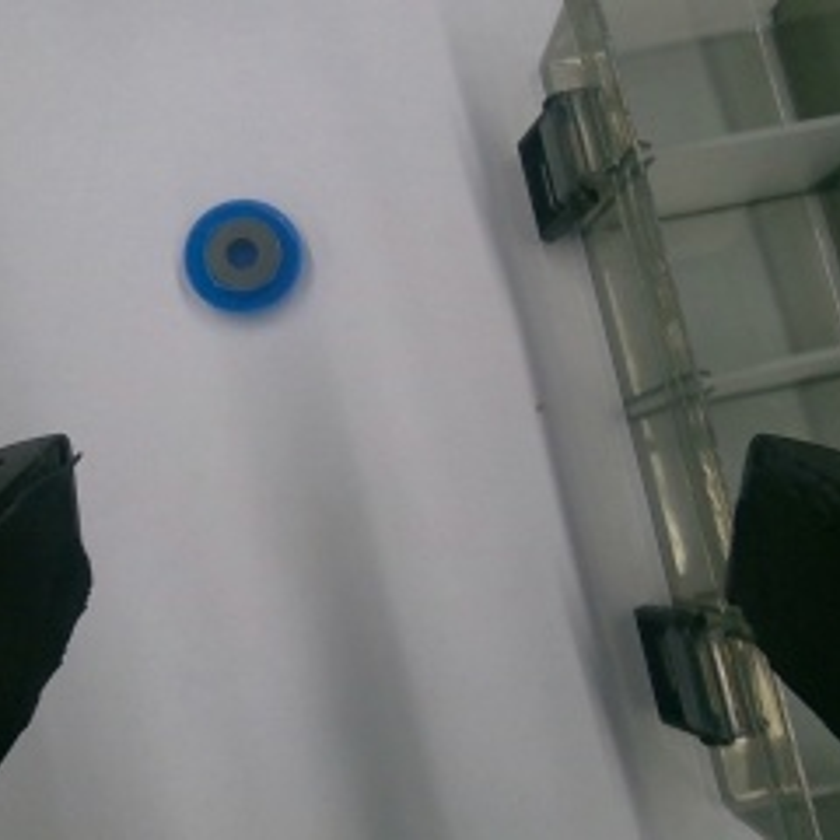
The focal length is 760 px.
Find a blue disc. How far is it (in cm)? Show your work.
Position in the image: (246, 257)
Opposite edges: (187, 255), (302, 255)
Apparent size = 302 - 187 = 115 px
True size: about 2.8 cm
Distance = focal length * true size / apparent size = 760 * 2.8 / 115 = 18.5 cm
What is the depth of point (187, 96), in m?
0.199
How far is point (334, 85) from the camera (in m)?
0.200
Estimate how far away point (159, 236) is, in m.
0.195
